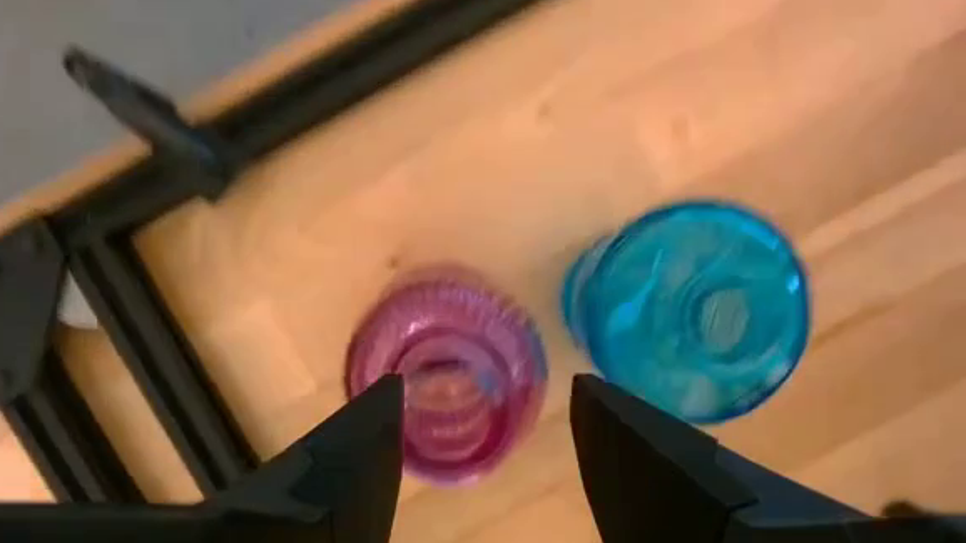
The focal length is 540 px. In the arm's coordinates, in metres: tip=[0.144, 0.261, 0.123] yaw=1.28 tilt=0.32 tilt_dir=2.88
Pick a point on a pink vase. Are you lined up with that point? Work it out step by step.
Pink vase: at (445, 371)
Where the gripper would land: (478, 375)
Offset right in the image ≈ -0.008 m
Offset up in the image ≈ 0.002 m
Image right, in the arm's axes = (cos(yaw), sin(yaw)) = (cos(1.28), sin(1.28)) = (0.287, 0.958)
Image up, in the arm's axes = (-sin(yaw), cos(yaw)) = (-0.958, 0.287)
Move = offset right · image right + offset up · image up = -0.008 · (0.287, 0.958) + 0.002 · (-0.958, 0.287) = (-0.004, -0.007) m
New position = tip + move = (0.144, 0.261) + (-0.004, -0.007) = (0.140, 0.254) m
Distance to move = √((-0.004)² + (-0.007)²) = 0.008 m
Lined up (within 0.02 m)? 0.008 < 0.02, so yes
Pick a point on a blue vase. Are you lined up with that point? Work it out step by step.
Blue vase: at (691, 308)
Where the gripper would land: (478, 375)
Offset right in the image ≈ 0.061 m
Offset up in the image ≈ 0.016 m
Image right, in the arm's axes = (cos(yaw), sin(yaw)) = (cos(1.28), sin(1.28)) = (0.287, 0.958)
Image up, in the arm's axes = (-sin(yaw), cos(yaw)) = (-0.958, 0.287)
Move = offset right · image right + offset up · image up = 0.061 · (0.287, 0.958) + 0.016 · (-0.958, 0.287) = (0.002, 0.063) m
New position = tip + move = (0.144, 0.261) + (0.002, 0.063) = (0.146, 0.324) m
Distance to move = √(0.002² + 0.063²) = 0.063 m
Lined up (within 0.02 m)? 0.063 ≥ 0.02, so no
